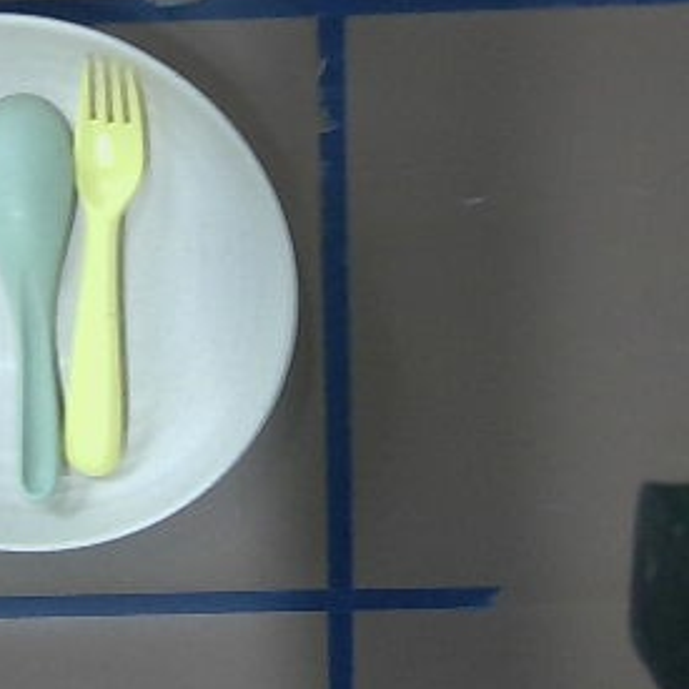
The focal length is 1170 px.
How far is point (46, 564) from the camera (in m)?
0.472
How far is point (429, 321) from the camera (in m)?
0.439
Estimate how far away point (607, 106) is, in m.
0.415
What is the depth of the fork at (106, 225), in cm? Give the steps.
Physical size ≈ 15.4 cm
Edges: (99, 475), (111, 61)
Size in pixels = √((111 - 99)² + (475 - 61)²) = 414 px
Distance = focal length × physical size / size in pixels = 1170 × 15.4 / 414 = 43.5 cm
